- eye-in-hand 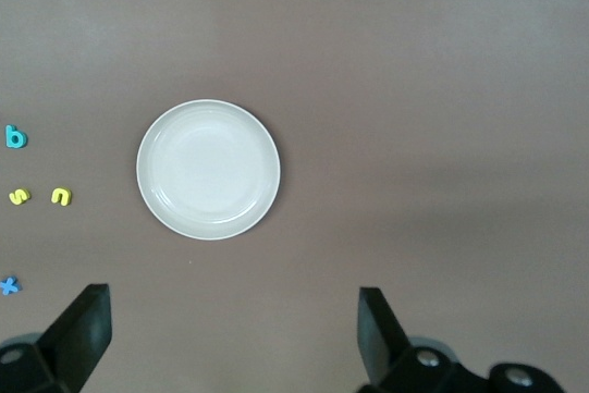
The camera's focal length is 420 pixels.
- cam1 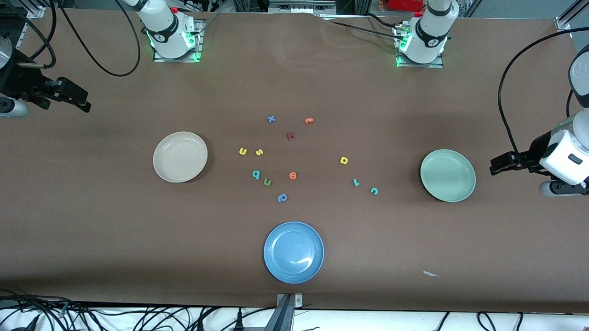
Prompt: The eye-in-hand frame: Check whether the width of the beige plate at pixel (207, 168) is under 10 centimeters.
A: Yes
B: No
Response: B

